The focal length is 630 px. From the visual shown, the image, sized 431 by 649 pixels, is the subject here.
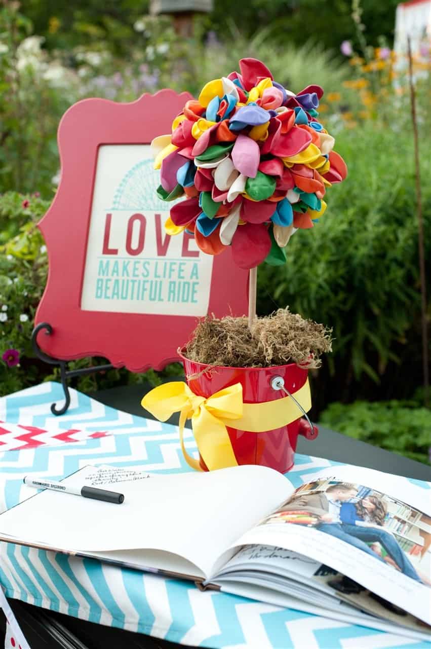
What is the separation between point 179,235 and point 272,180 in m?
0.40

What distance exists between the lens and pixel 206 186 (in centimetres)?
86

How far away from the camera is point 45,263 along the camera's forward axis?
63.9 inches

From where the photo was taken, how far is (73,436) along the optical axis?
3.69ft

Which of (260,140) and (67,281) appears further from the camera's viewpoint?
(67,281)

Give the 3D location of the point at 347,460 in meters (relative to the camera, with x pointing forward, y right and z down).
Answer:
(1.08, 0.23, 0.23)

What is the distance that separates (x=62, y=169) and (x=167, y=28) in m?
3.86

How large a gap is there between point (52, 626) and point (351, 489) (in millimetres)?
431

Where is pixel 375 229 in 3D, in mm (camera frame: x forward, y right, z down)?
(1908, 489, -288)

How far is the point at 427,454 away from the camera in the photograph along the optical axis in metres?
1.82

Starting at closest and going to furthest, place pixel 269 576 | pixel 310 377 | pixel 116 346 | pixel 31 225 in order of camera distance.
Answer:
pixel 269 576 → pixel 116 346 → pixel 31 225 → pixel 310 377

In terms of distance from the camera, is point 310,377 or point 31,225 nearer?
point 31,225

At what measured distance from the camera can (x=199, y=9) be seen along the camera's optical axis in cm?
407

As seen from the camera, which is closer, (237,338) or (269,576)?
(269,576)

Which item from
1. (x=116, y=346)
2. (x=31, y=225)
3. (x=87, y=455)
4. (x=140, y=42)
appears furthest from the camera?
(x=140, y=42)

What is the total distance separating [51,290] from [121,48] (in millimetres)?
10081

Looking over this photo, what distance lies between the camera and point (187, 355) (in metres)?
0.98

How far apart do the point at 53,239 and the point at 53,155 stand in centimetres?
202

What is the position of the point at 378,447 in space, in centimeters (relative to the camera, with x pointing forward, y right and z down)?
(115, 30, 23)

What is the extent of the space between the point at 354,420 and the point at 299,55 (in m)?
5.81

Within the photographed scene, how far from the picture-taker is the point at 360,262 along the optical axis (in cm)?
193

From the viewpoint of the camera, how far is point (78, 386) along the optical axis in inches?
61.1

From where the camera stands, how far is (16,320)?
1516mm
